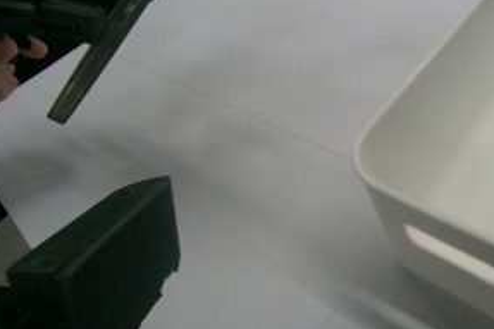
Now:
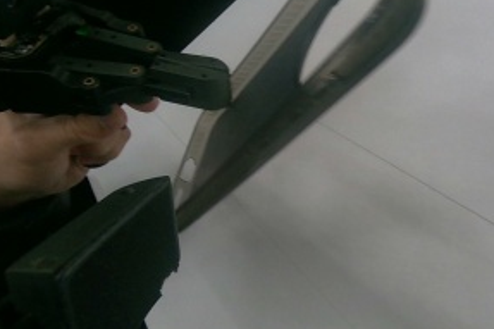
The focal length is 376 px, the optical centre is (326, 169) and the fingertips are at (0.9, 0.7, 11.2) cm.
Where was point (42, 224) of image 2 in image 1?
out of view
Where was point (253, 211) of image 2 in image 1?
[136, 155]
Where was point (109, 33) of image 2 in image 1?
out of view
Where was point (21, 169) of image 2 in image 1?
out of view
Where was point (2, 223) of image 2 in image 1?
out of view
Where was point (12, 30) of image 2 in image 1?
out of view
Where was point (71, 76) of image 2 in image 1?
out of view
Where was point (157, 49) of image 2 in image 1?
out of view
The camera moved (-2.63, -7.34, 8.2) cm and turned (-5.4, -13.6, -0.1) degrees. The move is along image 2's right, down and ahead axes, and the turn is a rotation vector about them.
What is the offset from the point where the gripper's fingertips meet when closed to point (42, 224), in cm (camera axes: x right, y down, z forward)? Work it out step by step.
Same point in image 1: out of view, so can't triangulate
Depth by eye ≈ 26.7 cm
Right of the camera ≈ -20.4 cm
Down from the camera ≈ 3.9 cm
From the fingertips = (right, down, depth) - fingertips = (-20.4, 3.9, 26.7) - (0.9, 0.7, 11.2) = (-21.3, 3.2, 15.5) cm
Between the fingers? no
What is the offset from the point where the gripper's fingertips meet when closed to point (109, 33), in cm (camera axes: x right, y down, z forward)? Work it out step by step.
Same point in image 1: out of view, so can't triangulate
Depth by eye ≈ 20.9 cm
Right of the camera ≈ -12.2 cm
Down from the camera ≈ -7.7 cm
From the fingertips = (right, down, depth) - fingertips = (-12.2, -7.7, 20.9) - (0.9, 0.7, 11.2) = (-13.1, -8.4, 9.7) cm
Between the fingers? no
